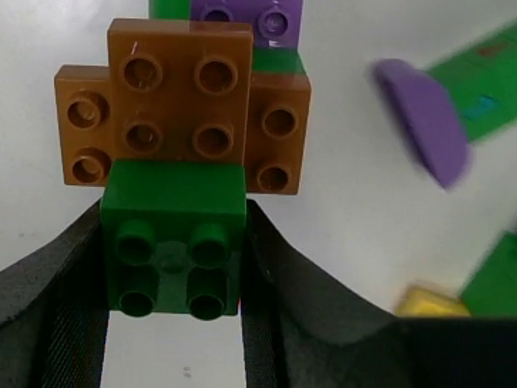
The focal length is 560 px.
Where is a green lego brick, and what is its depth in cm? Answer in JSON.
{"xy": [170, 216], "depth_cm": 11.9}
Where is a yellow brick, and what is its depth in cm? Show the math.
Location: (420, 301)
Edge pixels: (399, 300), (459, 300)
Size in pixels = 459 − 399 = 60 px
Actual size ≈ 3.5 cm
Depth = focal length × actual size / size in pixels = 560 × 3.5 / 60 = 32.7 cm
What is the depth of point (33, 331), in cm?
7.7
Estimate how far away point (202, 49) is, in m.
0.119
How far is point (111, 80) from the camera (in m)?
0.124
